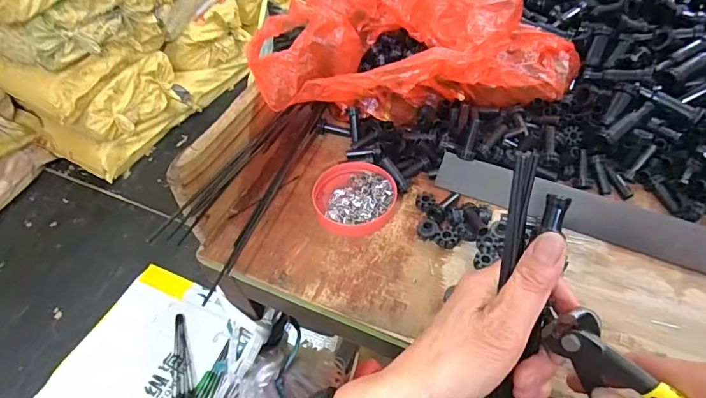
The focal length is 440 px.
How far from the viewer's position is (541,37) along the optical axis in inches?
19.47

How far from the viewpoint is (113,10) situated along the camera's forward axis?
1.283 meters

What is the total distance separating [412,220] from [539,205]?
117 mm

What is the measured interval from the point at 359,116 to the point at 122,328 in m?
1.079

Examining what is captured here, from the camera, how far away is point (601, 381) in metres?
0.237

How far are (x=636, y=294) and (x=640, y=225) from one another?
0.205 feet

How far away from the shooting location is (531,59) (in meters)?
0.459

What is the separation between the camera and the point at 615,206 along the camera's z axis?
0.387m

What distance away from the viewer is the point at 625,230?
0.386 meters

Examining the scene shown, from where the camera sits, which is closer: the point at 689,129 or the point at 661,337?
the point at 661,337

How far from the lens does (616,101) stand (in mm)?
438

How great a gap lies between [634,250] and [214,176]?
377mm

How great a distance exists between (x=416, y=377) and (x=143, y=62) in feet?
4.996

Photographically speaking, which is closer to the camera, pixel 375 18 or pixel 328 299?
pixel 328 299

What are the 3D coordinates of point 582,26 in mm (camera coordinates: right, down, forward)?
(281, -211, 538)

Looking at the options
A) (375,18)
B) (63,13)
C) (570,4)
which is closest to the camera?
(375,18)

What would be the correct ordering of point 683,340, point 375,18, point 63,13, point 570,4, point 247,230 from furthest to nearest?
point 63,13 > point 570,4 > point 375,18 > point 247,230 > point 683,340

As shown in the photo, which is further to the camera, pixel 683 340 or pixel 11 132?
pixel 11 132

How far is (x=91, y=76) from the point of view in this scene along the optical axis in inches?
51.29

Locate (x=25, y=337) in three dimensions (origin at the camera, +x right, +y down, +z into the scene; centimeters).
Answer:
(-91.6, 38.7, 122.8)

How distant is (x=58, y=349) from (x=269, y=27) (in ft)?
3.843

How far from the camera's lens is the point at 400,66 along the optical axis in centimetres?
39.2

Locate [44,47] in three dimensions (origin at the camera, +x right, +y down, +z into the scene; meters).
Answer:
(-0.802, -0.394, 1.144)
